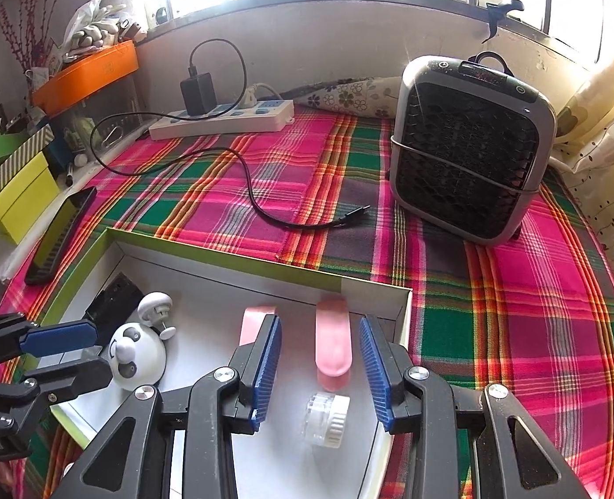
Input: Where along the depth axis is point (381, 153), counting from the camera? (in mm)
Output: It's 300mm away.
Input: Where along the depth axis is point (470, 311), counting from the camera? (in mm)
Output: It's 156mm away.
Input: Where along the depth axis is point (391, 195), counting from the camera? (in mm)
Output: It's 239mm away.
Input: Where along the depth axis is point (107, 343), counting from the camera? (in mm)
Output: It's 151mm away.
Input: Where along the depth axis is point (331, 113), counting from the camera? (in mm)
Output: It's 393mm away.
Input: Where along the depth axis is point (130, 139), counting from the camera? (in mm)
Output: It's 442mm away.
